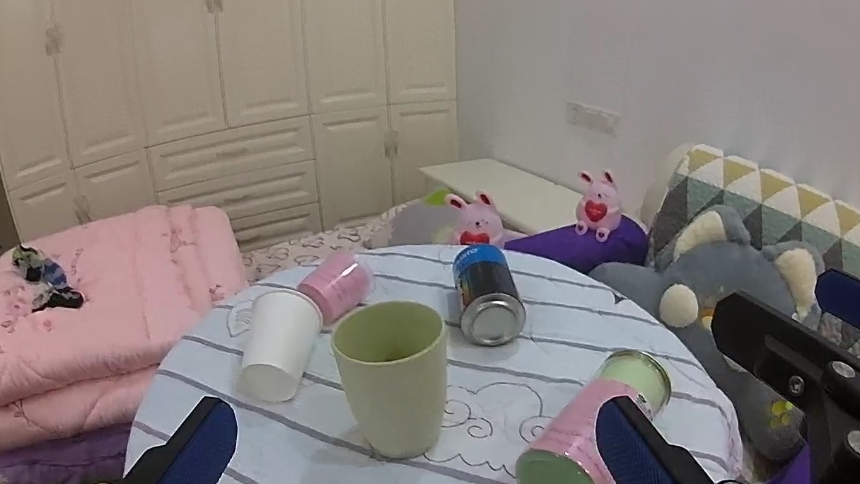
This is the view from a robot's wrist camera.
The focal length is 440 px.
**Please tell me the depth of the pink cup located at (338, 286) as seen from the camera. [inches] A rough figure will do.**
18 inches.

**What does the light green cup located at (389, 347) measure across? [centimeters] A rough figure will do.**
7 centimeters.

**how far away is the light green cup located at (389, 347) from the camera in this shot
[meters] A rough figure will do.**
0.34 meters.

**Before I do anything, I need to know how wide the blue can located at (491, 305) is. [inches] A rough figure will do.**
2 inches.

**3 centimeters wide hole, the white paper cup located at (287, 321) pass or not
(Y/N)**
N.

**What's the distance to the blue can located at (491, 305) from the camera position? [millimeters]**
406 millimeters.

